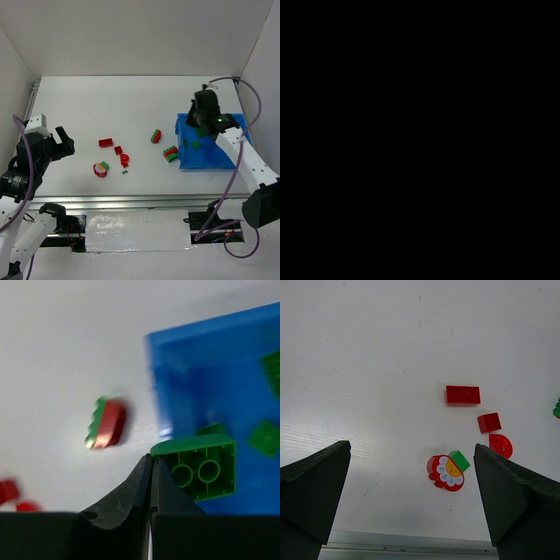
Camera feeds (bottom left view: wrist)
The maximum extent of the joined brick at pixel 107,423 is roughly 6.2cm.
Width-wise, the joined brick at pixel 107,423 comes in at 3.9cm.
Looking through the camera, the joined brick at pixel 107,423 is about 33.7cm away.
